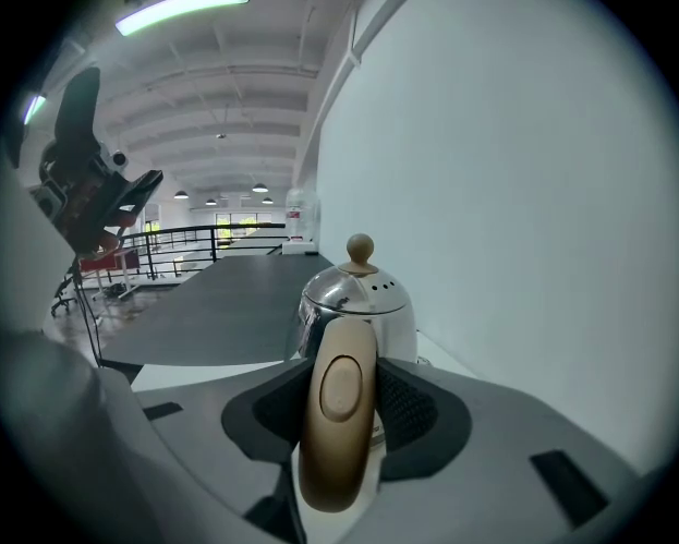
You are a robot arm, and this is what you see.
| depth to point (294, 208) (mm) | 1365 |
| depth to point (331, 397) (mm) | 78 |
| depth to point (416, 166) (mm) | 353 |
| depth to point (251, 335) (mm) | 328 |
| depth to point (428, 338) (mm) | 332 |
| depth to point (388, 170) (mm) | 466 |
